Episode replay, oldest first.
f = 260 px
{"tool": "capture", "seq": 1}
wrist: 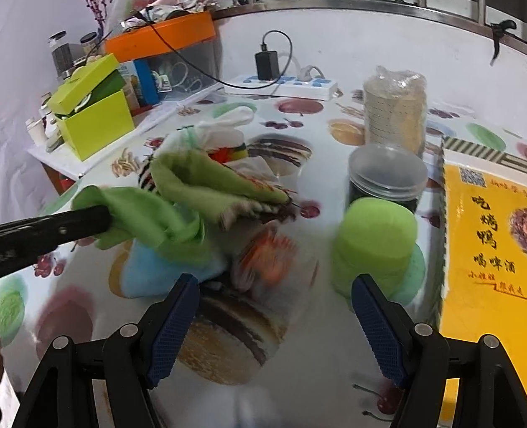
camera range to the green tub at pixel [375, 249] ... 134 mm
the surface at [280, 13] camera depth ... 485 mm
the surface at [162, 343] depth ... 73 mm
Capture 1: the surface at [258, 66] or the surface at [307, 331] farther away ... The surface at [258, 66]
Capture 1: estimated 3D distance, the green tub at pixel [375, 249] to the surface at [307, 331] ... 75 mm
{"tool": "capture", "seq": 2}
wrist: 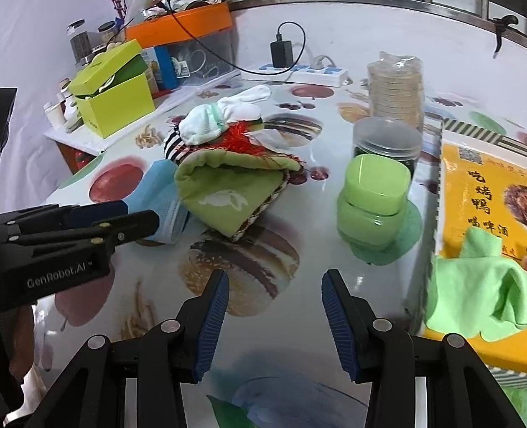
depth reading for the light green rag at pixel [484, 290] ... 109 mm
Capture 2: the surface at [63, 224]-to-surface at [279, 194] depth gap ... 97 mm
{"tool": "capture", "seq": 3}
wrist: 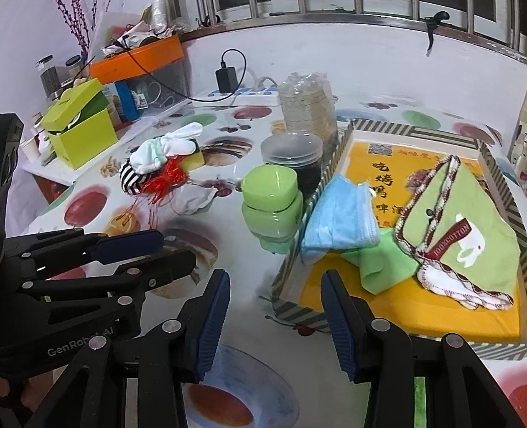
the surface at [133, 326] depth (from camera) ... 95 mm
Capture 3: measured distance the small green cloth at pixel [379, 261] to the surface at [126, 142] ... 616 mm
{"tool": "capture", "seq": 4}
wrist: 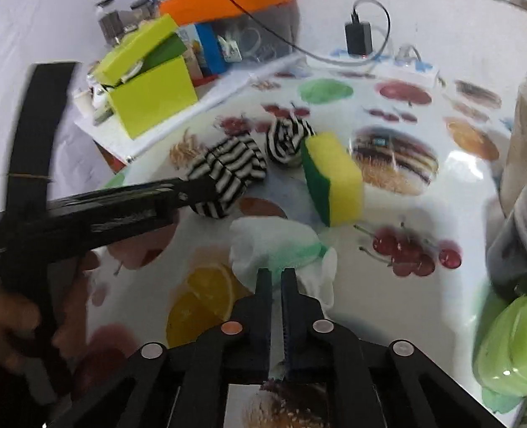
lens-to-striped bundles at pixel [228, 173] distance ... 212 mm
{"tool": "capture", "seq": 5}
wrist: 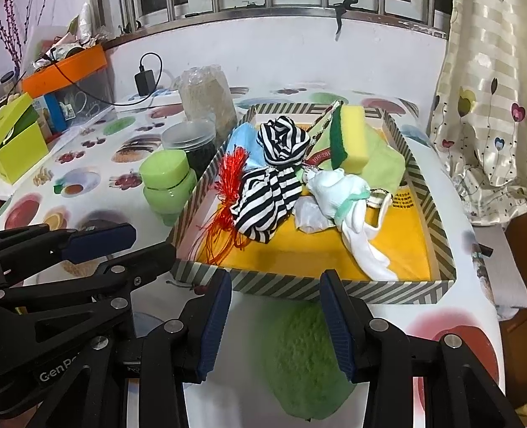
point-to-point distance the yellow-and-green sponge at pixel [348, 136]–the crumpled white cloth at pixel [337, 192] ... 59 mm
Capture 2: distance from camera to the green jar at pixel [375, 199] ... 160 mm
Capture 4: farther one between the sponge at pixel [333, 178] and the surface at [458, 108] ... The surface at [458, 108]
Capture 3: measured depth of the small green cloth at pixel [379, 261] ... 191 mm
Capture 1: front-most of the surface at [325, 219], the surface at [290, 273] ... The surface at [290, 273]
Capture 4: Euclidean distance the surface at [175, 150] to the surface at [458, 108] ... 398 mm
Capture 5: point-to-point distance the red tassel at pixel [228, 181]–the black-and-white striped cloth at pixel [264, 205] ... 54 mm
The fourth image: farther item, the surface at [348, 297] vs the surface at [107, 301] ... The surface at [107, 301]
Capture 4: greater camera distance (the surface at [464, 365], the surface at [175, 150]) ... The surface at [175, 150]
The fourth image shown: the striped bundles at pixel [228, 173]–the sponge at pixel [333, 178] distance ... 92 mm
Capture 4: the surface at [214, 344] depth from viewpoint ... 71 mm
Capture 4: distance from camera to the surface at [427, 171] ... 203 mm
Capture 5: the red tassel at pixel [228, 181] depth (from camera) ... 257 mm
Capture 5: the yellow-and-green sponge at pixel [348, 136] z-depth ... 216 mm
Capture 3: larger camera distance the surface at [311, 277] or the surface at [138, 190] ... The surface at [138, 190]
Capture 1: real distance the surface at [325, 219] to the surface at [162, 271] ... 150 mm
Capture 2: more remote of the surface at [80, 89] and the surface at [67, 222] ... The surface at [80, 89]
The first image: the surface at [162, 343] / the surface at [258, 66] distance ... 572 mm
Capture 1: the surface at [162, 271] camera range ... 182 mm
